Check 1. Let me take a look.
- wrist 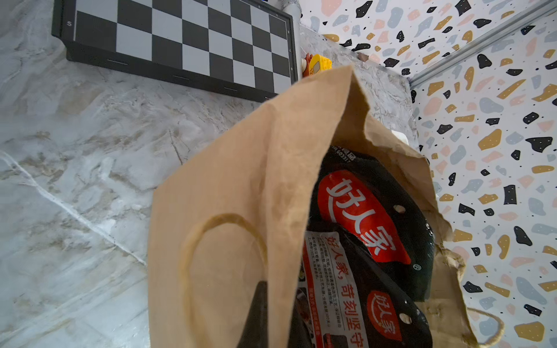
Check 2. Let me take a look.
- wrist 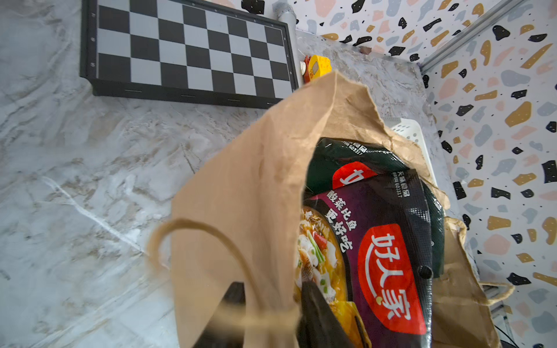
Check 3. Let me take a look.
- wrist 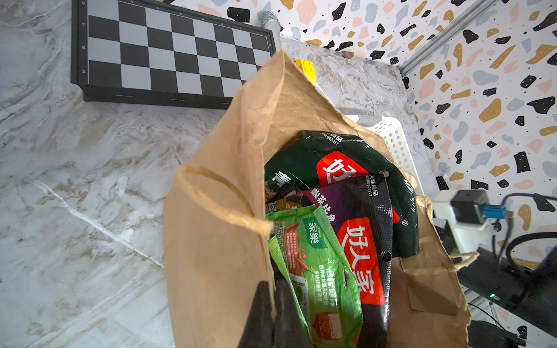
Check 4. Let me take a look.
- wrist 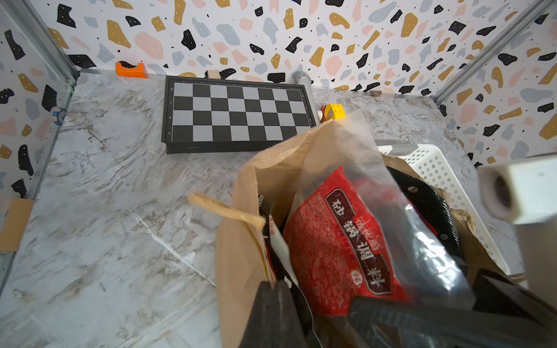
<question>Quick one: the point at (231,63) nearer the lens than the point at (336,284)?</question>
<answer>no</answer>
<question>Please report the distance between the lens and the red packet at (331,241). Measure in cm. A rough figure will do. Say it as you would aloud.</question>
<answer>fifteen centimetres</answer>
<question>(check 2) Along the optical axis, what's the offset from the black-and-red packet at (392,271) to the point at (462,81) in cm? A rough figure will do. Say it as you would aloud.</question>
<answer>forty-eight centimetres</answer>
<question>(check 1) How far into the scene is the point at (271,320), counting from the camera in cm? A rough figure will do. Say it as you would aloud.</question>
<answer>six centimetres</answer>
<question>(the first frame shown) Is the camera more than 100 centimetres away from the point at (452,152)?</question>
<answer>no</answer>
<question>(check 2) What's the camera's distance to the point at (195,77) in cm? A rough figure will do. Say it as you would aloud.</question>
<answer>thirty-three centimetres</answer>
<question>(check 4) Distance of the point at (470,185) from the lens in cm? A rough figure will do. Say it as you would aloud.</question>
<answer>fifty-nine centimetres</answer>
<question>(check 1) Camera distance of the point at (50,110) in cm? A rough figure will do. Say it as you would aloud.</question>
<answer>twenty-four centimetres</answer>
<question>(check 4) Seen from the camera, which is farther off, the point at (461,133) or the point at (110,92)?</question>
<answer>the point at (461,133)</answer>
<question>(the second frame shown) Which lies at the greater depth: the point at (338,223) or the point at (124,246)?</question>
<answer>the point at (124,246)</answer>
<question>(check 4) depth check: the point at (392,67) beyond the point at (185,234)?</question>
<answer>yes</answer>
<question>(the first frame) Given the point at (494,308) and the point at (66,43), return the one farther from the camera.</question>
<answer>the point at (494,308)</answer>
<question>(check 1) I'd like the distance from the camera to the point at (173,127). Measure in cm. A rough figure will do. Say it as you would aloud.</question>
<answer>thirty-one centimetres</answer>
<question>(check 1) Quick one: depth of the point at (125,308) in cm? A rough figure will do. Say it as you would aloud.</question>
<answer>twenty-five centimetres</answer>
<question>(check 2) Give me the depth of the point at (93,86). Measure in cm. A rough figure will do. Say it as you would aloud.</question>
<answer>twenty-eight centimetres</answer>
